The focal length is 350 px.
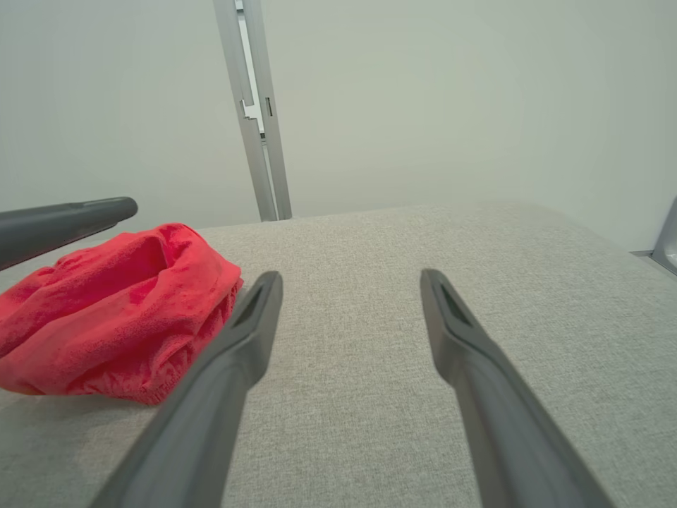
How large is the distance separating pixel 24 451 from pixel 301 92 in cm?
66.6

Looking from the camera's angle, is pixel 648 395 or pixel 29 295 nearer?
pixel 648 395

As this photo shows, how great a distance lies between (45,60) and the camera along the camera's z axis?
61.5cm

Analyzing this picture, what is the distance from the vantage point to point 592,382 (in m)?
0.23

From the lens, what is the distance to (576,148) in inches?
29.63

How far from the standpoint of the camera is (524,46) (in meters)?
0.66

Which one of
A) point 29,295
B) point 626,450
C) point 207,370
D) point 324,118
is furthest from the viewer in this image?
point 324,118

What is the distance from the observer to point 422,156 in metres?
0.76

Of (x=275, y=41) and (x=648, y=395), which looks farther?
(x=275, y=41)

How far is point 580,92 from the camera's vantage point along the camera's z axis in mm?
696

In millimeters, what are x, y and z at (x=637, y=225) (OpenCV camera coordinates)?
(752, -72, 851)

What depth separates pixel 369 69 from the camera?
67.0 centimetres

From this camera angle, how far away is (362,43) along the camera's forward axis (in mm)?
648

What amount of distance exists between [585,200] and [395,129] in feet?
1.62

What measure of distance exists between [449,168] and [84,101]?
0.76 meters

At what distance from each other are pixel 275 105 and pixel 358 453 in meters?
0.66

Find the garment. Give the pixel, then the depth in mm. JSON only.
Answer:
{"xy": [107, 310], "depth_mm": 226}

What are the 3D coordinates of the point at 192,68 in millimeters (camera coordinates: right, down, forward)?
(-275, -350, 648)
